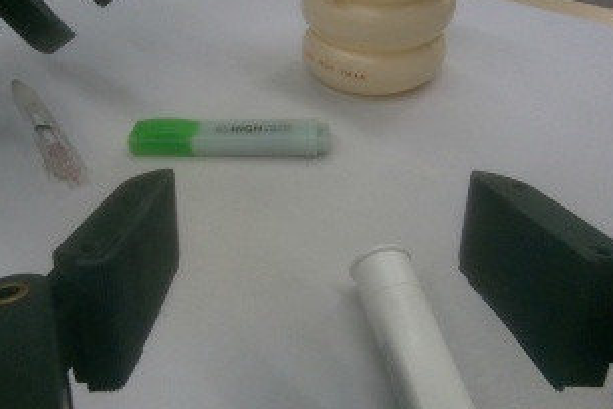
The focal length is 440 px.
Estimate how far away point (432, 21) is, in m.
0.27
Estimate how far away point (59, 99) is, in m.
0.32
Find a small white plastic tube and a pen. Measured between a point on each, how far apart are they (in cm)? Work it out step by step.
Small white plastic tube: pixel (420, 365), depth ~ 14.5 cm
Pen: pixel (184, 138), depth ~ 26.4 cm
Offset in the image plane ~ 13.3 cm
Depth offset = 26.4 - 14.5 = 11.9 cm
Distance = sqrt(offset in the image plane**2 + depth offset**2) = sqrt(13.3**2 + 11.9**2) = 17.8 cm
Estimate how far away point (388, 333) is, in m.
0.16
